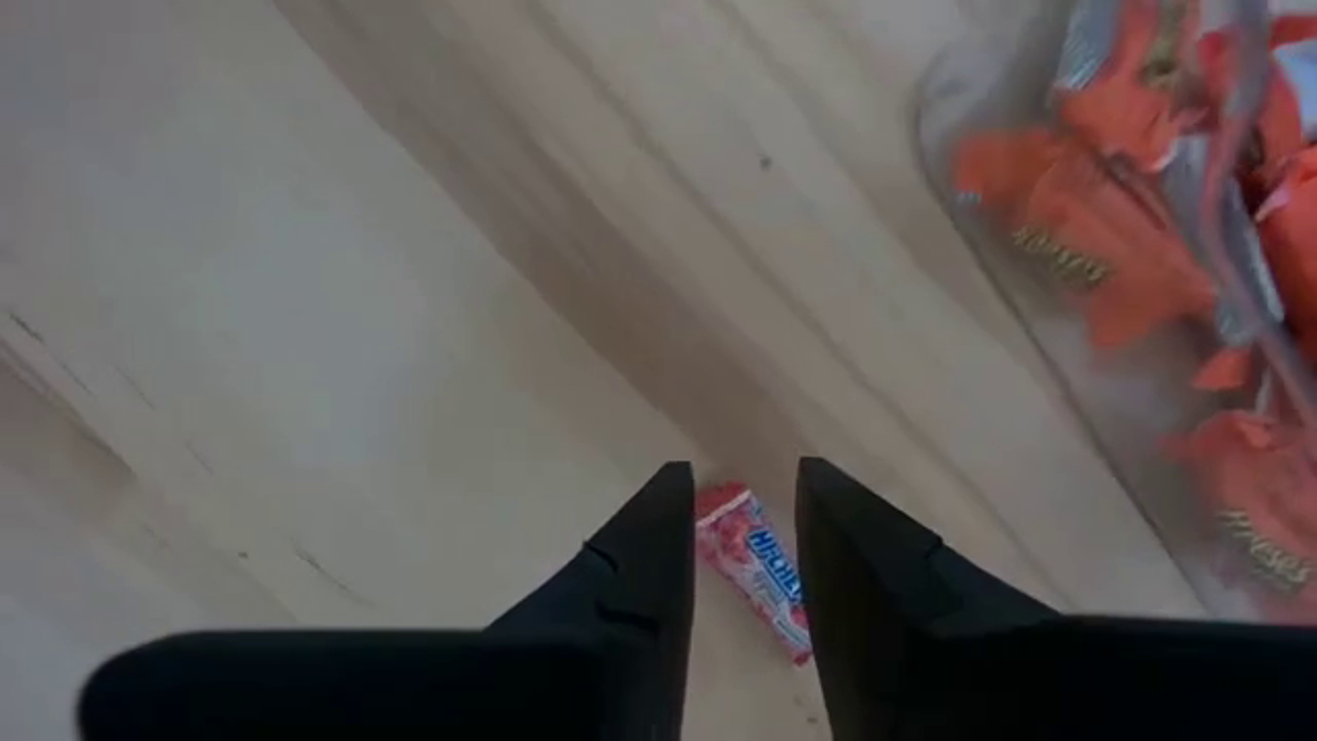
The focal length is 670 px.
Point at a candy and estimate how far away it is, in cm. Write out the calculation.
Location: (737, 546)
Endpoints: (708, 491), (803, 662)
Apparent span = sqrt((803 - 708)**2 + (662 - 491)**2) = 196 px
Physical span ~ 6.0 cm
Distance = focal length * physical span / apparent span = 670 * 6.0 / 196 = 20.5 cm
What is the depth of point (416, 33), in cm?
17.4
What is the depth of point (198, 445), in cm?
17.7
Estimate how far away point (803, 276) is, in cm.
19.3
